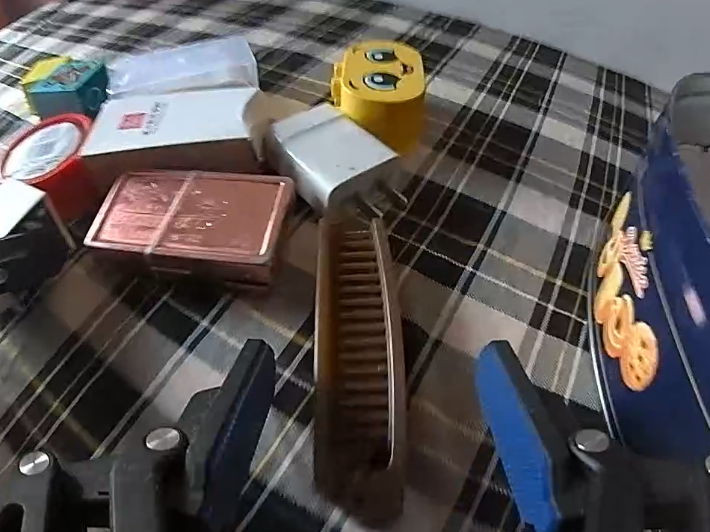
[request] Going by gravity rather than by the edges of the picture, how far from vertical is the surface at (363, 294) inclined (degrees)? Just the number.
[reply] 83
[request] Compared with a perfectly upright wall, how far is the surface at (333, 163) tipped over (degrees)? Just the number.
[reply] 89
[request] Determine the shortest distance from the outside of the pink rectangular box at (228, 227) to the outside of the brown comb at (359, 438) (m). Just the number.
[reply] 0.013
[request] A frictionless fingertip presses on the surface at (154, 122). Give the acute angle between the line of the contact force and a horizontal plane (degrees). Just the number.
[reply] 88
